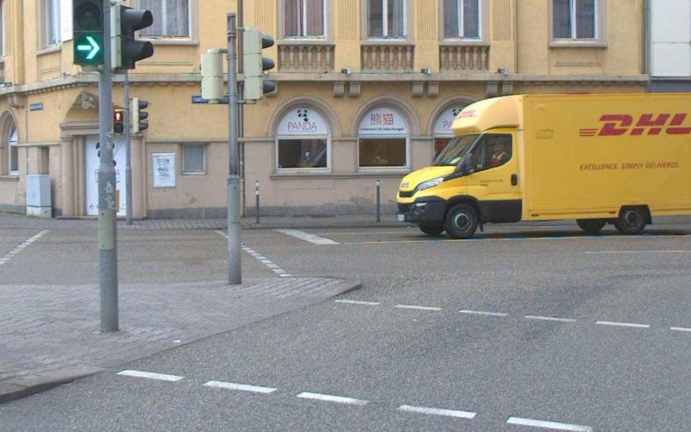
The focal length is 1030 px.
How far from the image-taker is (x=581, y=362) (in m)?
8.33

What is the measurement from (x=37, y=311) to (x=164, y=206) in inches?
712

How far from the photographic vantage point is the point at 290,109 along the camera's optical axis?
28849mm

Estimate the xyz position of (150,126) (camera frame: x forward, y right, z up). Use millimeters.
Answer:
(27686, -5295, 2332)

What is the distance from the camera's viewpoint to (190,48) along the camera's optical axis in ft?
91.1

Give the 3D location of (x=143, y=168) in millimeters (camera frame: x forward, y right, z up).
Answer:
(27739, -5488, 1239)

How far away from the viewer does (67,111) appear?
28219 mm

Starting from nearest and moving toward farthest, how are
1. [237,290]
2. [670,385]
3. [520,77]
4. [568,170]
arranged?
[670,385] → [237,290] → [568,170] → [520,77]

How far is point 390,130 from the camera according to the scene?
29.5 meters

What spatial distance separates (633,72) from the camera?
101 feet

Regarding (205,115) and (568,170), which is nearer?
(568,170)

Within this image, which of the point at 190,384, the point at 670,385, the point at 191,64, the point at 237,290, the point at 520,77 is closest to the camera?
the point at 190,384

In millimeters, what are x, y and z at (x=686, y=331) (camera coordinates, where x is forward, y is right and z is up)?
(9853, 3157, -1016)

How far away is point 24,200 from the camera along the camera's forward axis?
31.1 meters

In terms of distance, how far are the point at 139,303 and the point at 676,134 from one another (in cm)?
1485

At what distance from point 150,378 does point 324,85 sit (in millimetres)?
21857

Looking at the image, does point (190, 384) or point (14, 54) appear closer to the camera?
point (190, 384)

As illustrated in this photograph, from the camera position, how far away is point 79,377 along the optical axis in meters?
7.15

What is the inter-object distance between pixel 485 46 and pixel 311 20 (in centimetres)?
504

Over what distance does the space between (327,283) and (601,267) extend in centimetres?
479

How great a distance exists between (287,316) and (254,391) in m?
3.30

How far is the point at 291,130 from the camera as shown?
28.9m

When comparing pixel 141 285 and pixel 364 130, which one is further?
pixel 364 130
